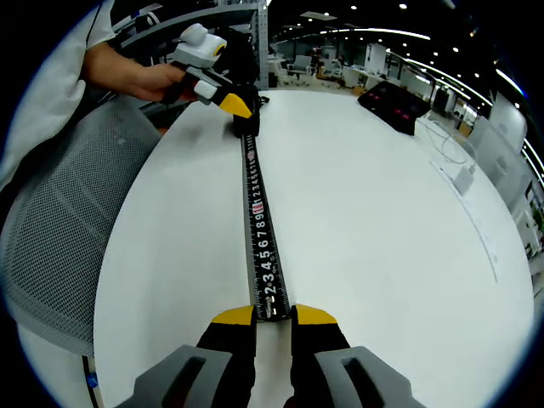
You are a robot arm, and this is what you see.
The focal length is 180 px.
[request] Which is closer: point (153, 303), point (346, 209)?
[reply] point (153, 303)
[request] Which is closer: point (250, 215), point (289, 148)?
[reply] point (250, 215)
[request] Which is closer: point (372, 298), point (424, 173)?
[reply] point (372, 298)
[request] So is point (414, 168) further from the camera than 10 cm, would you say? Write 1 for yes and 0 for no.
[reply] 1
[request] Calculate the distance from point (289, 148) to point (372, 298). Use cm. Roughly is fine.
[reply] 22
